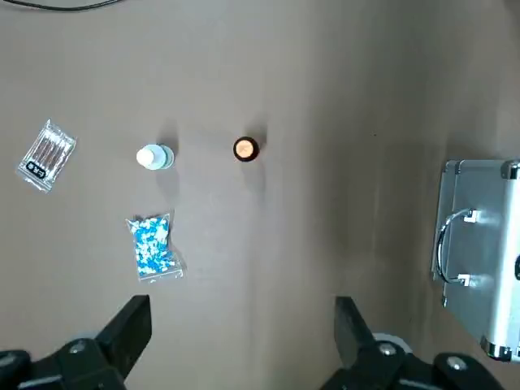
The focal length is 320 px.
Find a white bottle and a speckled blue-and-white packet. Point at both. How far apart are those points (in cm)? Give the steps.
White bottle: at (154, 158), depth ≈ 54.5 cm
Speckled blue-and-white packet: at (158, 262), depth ≈ 65.1 cm
Difference across the image ≈ 20.3 cm
Depth difference = 65.1 − 54.5 = 10.6 cm
Total distance = √(difference across the image² + depth difference²) = √(20.3² + 10.6²) = 22.9 cm
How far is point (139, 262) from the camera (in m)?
0.656
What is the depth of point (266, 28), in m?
0.599
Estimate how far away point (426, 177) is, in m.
0.631
